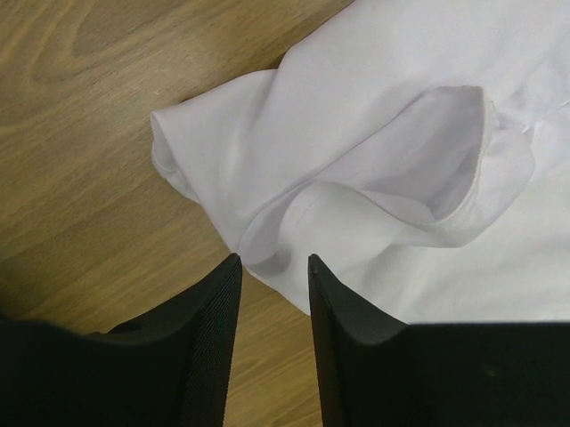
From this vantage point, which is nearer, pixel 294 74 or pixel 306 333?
pixel 294 74

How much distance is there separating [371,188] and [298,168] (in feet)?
0.12

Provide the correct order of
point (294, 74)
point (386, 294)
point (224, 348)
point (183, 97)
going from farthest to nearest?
point (386, 294)
point (183, 97)
point (294, 74)
point (224, 348)

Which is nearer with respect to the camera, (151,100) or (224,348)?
(224,348)

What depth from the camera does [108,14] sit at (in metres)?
0.15

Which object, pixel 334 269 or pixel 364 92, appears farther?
pixel 334 269

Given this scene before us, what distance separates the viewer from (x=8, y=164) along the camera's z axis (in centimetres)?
17.7

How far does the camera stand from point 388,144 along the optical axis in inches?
6.51

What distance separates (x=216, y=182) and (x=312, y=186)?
1.78 inches

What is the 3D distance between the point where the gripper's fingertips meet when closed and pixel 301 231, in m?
0.03

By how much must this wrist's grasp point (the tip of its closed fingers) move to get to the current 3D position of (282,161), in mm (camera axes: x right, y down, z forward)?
(4, -44, 18)

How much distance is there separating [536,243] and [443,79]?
13.7 centimetres

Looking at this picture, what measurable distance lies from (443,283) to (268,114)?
166mm

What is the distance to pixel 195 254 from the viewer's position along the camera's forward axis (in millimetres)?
213

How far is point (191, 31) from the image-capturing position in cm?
16.2

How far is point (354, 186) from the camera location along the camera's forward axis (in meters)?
0.16

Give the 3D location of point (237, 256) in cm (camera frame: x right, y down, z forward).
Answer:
(-2.0, 1.6, 14.2)

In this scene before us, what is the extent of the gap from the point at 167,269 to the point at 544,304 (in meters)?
0.25

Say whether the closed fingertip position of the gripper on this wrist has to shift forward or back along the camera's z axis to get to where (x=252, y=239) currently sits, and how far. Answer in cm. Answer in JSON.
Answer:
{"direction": "forward", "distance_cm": 2.8}

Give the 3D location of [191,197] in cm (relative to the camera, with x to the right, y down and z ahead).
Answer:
(-5.3, -1.2, 19.5)

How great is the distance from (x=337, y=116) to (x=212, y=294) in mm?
104

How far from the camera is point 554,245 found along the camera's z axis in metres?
0.22

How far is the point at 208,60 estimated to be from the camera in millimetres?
168

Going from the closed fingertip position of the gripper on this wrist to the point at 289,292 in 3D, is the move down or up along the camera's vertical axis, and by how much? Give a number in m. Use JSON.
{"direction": "down", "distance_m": 0.023}

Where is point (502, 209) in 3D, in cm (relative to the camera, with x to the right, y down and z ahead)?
(9.4, -0.4, 15.1)

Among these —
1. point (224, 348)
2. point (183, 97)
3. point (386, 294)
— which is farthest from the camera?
point (386, 294)

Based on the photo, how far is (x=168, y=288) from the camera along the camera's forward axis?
8.69 inches
